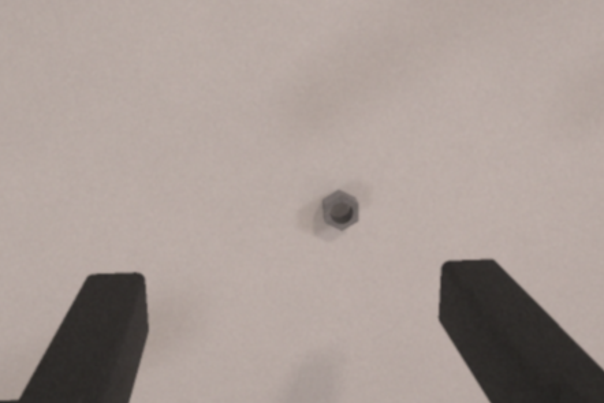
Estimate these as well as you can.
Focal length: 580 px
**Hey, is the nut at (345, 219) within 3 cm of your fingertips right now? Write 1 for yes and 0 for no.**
0

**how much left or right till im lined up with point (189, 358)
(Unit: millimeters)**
My estimate is 28 mm to the left.

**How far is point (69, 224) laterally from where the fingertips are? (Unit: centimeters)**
About 6.2 cm to the left, I think.

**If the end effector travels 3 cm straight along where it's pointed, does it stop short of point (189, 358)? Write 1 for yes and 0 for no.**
1

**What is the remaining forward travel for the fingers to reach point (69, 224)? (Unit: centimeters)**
4.8 cm.

